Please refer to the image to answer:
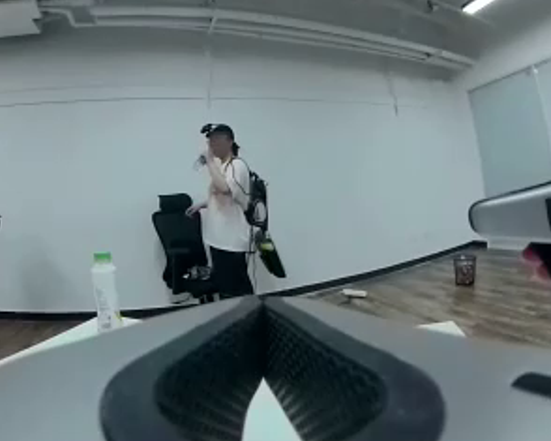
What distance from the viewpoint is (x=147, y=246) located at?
2.528 m

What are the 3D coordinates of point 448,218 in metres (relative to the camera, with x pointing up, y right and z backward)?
(-0.046, 2.495, -3.791)

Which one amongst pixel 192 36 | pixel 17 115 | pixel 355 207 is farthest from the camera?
pixel 355 207

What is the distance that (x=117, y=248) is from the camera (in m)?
2.438

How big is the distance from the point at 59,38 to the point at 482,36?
225.24 inches

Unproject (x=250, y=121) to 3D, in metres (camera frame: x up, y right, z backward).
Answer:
(1.034, -0.262, -2.809)

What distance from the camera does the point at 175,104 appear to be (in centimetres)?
254.4

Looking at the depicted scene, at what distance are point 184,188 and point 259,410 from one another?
2.447 meters

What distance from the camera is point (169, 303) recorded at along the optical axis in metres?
2.619

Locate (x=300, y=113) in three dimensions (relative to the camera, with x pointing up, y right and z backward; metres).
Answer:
(1.188, 0.294, -2.997)

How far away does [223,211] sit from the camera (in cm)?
197.2

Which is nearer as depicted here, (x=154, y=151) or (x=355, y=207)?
(x=154, y=151)

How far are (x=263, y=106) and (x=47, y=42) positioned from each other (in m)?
2.455

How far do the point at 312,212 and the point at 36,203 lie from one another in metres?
2.764

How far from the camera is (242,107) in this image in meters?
2.779

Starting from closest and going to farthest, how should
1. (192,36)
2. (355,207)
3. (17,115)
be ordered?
(17,115), (192,36), (355,207)

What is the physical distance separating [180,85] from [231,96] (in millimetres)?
543

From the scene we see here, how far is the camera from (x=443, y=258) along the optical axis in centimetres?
373.9

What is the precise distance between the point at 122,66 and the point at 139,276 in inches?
82.54

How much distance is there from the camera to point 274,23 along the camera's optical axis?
7.456 feet

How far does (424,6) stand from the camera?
2936 mm

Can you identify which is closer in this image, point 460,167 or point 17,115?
point 17,115

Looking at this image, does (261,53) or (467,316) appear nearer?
(467,316)
